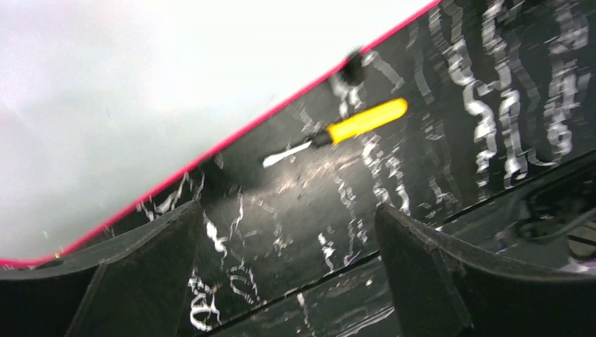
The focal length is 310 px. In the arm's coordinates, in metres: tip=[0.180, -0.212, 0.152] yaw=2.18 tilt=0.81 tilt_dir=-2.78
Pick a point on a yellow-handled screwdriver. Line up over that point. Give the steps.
Yellow-handled screwdriver: at (386, 112)
Spot straight below the gripper: (252, 176)
Offset right in the picture ≈ 0.126 m
Offset up in the picture ≈ 0.060 m
Picture right, in the arm's axes = (cos(yaw), sin(yaw)) = (cos(2.18), sin(2.18)) = (-0.572, 0.820)
Picture up, in the arm's axes = (-sin(yaw), cos(yaw)) = (-0.820, -0.572)
Move = offset right · picture right + offset up · picture up = 0.126 · (-0.572, 0.820) + 0.060 · (-0.820, -0.572) = (-0.121, 0.069) m
Target = tip + move = (0.180, -0.212) + (-0.121, 0.069) = (0.059, -0.143) m
Length of the move = √((-0.121)² + 0.069²) = 0.139 m
Lined up before the move (within 0.02 m)? 0.139 ≥ 0.02, so no
